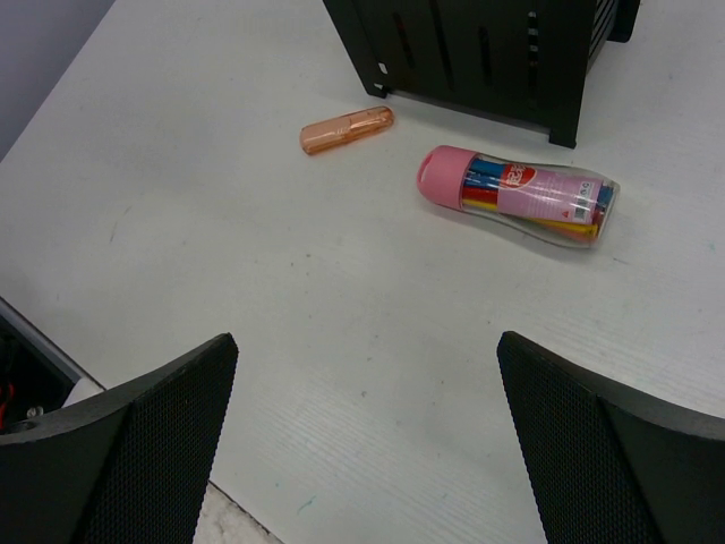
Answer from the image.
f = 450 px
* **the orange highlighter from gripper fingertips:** 28 cm
